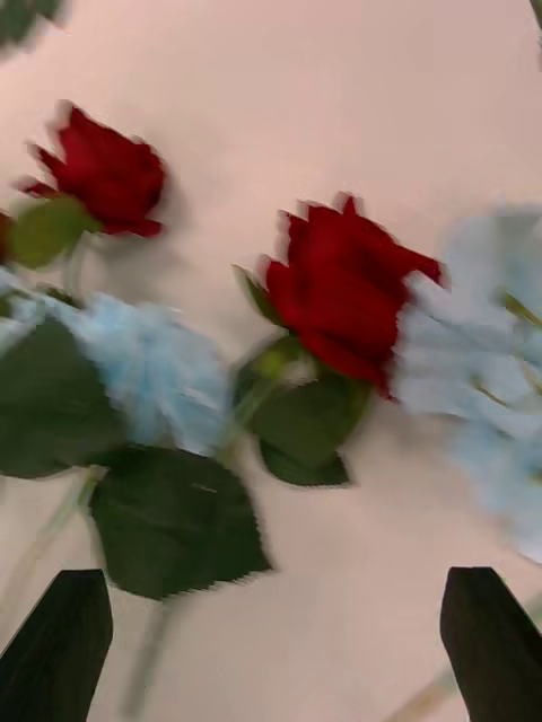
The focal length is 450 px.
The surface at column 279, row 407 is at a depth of 219 millimeters.
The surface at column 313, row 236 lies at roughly 177 millimeters from the camera.
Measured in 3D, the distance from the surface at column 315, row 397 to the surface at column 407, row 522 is 70 millimeters.
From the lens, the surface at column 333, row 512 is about 217 millimeters away.
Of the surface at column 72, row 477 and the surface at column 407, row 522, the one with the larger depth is the surface at column 72, row 477.
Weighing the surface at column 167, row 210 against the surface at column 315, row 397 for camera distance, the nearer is the surface at column 315, row 397.
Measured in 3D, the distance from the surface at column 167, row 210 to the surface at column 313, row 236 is 162 millimeters.
